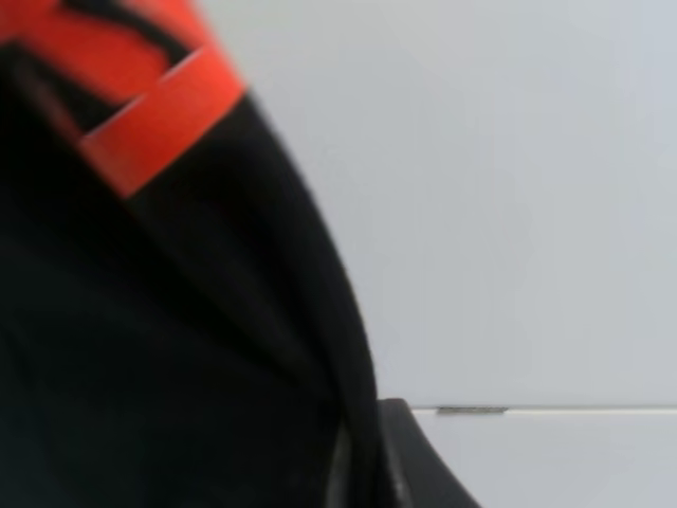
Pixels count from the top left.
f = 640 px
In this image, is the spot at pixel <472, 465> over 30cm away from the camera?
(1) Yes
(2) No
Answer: 1
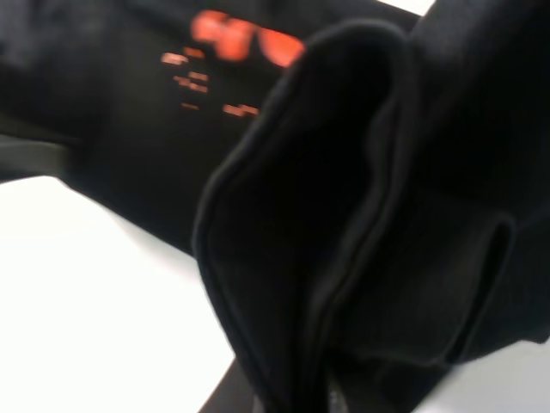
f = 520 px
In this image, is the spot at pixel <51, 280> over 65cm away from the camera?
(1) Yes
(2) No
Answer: 2
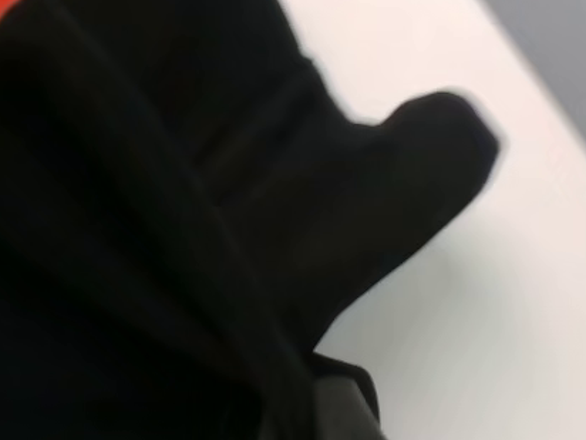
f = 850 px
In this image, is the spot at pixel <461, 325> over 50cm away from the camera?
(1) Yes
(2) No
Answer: 2
